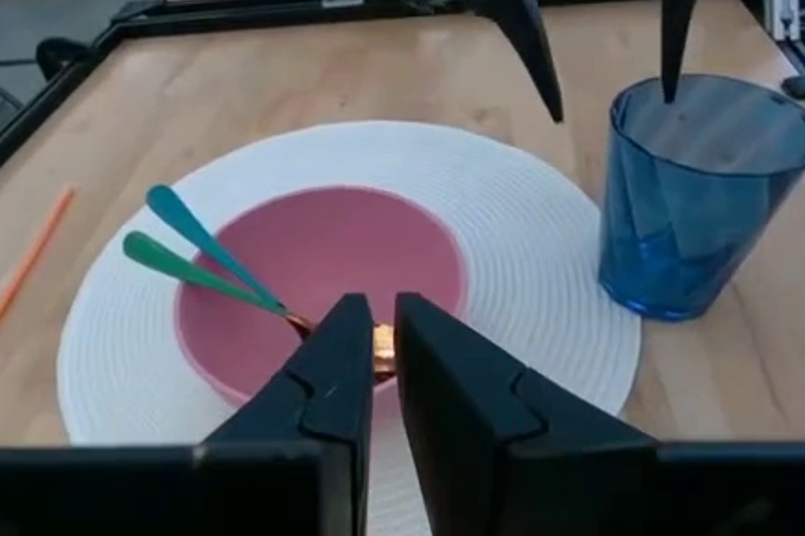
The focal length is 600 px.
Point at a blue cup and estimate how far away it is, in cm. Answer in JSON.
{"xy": [713, 153], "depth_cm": 31.2}
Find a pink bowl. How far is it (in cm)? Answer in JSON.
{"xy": [329, 242], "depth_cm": 36.2}
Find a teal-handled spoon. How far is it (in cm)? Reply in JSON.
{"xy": [143, 249], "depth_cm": 31.3}
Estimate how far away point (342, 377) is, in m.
0.072
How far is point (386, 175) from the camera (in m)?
0.477
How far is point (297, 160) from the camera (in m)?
0.513
